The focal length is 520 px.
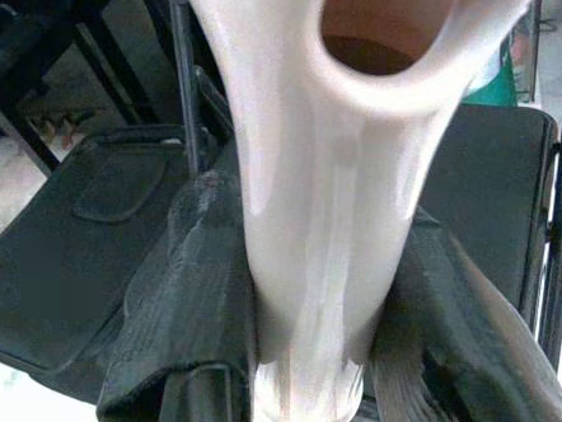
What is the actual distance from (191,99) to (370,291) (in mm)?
596

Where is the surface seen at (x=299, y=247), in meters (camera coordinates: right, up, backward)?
(0.002, -0.004, -0.062)

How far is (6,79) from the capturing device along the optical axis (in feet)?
3.123

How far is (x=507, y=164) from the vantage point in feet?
1.734

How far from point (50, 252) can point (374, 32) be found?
931 mm

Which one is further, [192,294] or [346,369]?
[346,369]

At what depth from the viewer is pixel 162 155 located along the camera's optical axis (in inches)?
38.93

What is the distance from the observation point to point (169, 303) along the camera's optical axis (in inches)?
2.47

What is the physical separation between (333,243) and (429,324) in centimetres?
1.5

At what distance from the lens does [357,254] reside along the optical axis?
0.063m

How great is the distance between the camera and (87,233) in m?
0.901

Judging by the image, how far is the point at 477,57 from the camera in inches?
2.31

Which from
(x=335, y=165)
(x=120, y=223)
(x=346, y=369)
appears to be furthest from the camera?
(x=120, y=223)

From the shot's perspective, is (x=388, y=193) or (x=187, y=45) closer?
(x=388, y=193)

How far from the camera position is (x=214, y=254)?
0.070 m

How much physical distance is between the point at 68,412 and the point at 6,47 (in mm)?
694

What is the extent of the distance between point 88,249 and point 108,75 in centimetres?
50.7

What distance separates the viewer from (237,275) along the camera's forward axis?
68 millimetres

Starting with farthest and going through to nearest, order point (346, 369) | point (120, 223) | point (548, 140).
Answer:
1. point (120, 223)
2. point (548, 140)
3. point (346, 369)

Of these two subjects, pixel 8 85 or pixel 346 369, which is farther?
pixel 8 85

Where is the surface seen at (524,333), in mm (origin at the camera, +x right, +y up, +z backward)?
(29, -15, -63)

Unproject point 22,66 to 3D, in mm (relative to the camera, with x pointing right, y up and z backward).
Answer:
(-507, 282, -979)
